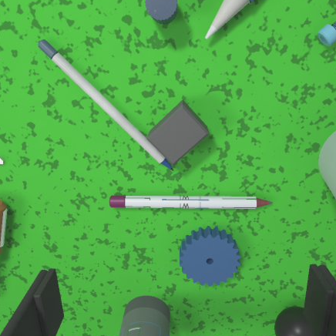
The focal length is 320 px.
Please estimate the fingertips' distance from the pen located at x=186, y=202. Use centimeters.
Close to 14.0 cm.

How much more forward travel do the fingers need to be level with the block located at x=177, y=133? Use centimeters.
11.8 cm along the approach axis.

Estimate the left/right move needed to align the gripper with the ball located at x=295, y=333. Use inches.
Just about 3.8 in to the right.

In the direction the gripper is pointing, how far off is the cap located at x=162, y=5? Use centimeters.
Estimated 11.6 cm.

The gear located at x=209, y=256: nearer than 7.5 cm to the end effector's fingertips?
No

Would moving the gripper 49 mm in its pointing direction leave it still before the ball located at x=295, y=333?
Yes

